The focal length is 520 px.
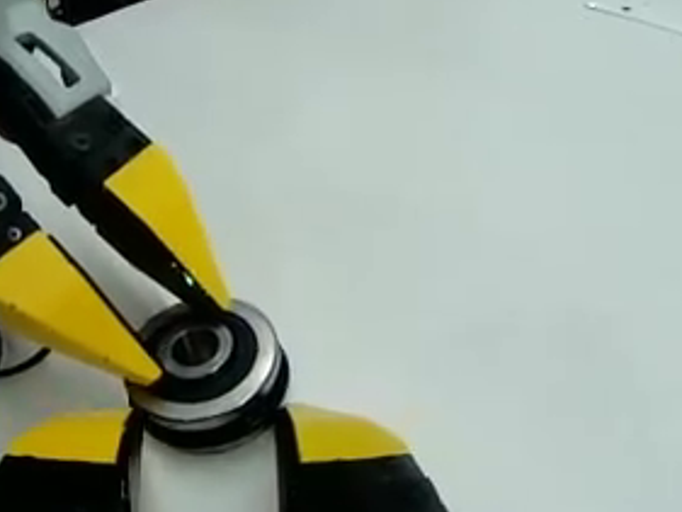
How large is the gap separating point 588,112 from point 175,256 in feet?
0.703

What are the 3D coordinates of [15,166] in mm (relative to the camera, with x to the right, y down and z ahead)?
(-187, -49, 252)

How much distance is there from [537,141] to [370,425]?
0.165 meters

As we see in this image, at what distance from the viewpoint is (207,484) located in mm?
118

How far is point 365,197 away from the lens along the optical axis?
203mm

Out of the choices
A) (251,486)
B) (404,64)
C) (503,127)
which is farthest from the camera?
(404,64)

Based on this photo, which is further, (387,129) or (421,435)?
(387,129)

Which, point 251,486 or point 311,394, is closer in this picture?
point 251,486

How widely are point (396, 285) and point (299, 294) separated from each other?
0.031 m

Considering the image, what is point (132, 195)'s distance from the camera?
0.414 feet

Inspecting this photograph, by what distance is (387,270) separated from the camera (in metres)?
0.172

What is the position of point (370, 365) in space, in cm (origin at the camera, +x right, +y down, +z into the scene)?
(0.9, 3.1, 14.4)

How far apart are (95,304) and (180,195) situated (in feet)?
0.128

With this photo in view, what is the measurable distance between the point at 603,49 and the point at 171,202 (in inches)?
11.90

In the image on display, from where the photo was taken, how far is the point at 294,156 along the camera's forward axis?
230 mm

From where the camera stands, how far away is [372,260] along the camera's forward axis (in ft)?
0.576

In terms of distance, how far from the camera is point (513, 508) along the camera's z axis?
108 millimetres

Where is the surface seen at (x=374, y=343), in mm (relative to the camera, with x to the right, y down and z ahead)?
(11, 25, 149)

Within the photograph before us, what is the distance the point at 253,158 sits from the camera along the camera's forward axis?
9.15 inches

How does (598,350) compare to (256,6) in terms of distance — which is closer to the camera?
(598,350)

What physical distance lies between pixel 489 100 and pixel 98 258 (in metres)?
0.204

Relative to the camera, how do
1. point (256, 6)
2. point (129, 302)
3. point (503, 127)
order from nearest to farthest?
point (129, 302) < point (503, 127) < point (256, 6)

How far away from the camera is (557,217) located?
182 mm
